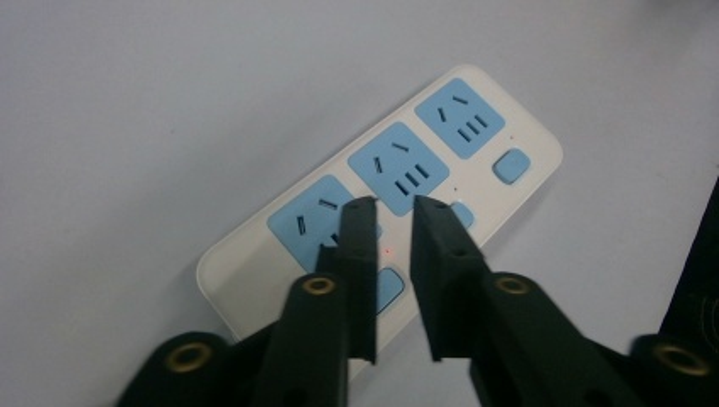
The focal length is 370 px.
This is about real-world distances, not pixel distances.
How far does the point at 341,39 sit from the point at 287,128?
6.9 centimetres

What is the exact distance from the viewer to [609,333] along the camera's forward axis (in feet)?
0.600

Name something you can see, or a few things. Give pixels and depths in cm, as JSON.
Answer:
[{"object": "strip", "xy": [509, 128], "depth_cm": 18.0}]

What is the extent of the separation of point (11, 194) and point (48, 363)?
0.260 feet

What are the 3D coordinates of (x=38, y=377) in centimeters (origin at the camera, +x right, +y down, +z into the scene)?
(-12.8, 6.9, 14.6)

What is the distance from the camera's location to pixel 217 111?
195mm

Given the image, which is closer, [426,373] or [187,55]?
[426,373]

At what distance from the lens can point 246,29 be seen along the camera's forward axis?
0.215 meters

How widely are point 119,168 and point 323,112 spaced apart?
0.345 feet

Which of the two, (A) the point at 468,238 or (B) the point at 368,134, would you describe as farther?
(B) the point at 368,134

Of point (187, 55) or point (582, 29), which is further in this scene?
point (582, 29)

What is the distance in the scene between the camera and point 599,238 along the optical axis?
7.89 inches

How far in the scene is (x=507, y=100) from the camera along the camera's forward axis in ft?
0.610

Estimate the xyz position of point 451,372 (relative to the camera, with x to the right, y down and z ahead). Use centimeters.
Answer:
(4.2, 7.7, 16.7)

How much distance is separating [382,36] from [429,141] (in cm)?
9.5

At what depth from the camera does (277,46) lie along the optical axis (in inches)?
8.42

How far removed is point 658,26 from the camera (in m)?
0.266

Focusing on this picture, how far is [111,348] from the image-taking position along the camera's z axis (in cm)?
15.2
